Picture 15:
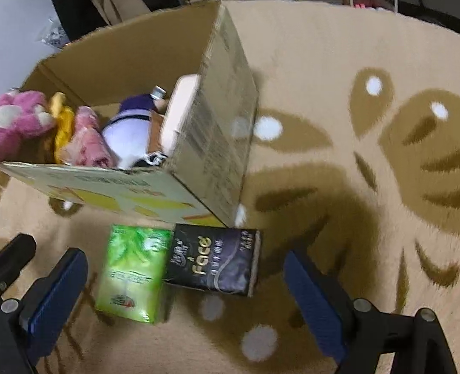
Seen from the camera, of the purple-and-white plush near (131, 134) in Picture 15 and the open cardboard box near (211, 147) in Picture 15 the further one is the purple-and-white plush.
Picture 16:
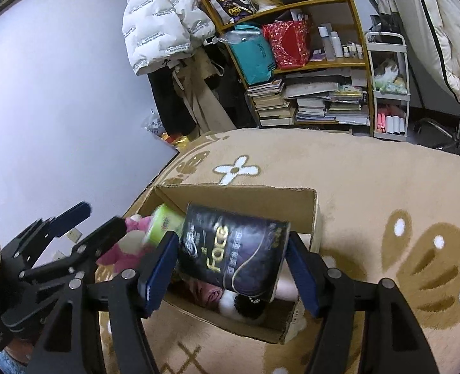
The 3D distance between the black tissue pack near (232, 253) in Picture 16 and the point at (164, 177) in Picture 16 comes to 0.53 m.
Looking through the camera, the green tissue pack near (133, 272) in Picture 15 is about 0.18 m away.
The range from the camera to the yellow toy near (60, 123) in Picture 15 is 0.22 m.
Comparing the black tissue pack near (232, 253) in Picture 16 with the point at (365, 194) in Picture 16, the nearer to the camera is the black tissue pack near (232, 253) in Picture 16.
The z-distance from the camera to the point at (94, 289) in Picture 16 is 0.06 m.
